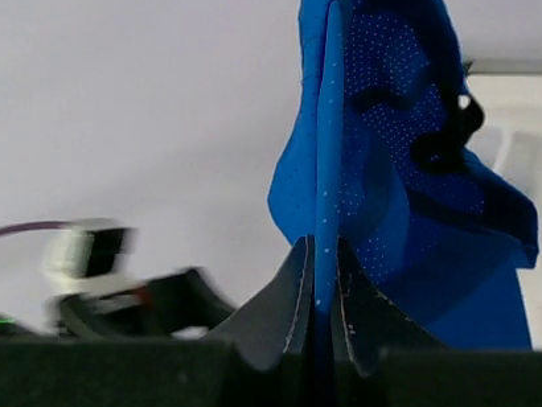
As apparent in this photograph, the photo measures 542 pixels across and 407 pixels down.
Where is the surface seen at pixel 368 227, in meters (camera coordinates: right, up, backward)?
(0.039, -0.010, -0.203)

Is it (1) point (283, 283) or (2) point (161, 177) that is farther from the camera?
(2) point (161, 177)

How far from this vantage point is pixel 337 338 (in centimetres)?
7.8

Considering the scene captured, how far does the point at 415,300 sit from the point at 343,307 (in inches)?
5.01

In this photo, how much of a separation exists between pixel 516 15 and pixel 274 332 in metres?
0.688

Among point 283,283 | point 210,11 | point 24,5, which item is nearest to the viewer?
point 283,283

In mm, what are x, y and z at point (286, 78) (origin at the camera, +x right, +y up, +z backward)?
(24, 190, -780)

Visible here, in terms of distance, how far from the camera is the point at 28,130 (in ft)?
2.229

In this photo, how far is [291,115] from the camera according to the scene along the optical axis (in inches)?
31.36

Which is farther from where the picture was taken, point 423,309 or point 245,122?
point 245,122

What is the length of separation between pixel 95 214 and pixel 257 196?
0.759ft

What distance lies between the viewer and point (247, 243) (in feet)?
2.693

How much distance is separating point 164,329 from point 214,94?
1.360 feet

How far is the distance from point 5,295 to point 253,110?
415 millimetres

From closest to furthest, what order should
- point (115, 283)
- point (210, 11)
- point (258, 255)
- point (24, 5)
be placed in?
1. point (115, 283)
2. point (24, 5)
3. point (210, 11)
4. point (258, 255)

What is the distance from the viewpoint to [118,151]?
0.723 meters

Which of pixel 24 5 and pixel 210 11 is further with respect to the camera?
pixel 210 11

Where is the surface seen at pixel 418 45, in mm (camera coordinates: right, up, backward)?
(61, 65, -207)

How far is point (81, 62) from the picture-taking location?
0.682 meters

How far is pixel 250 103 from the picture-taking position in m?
0.771

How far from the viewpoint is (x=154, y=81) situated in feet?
2.351

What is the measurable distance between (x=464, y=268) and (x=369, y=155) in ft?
0.230

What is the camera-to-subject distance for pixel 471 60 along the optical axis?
83.9 centimetres
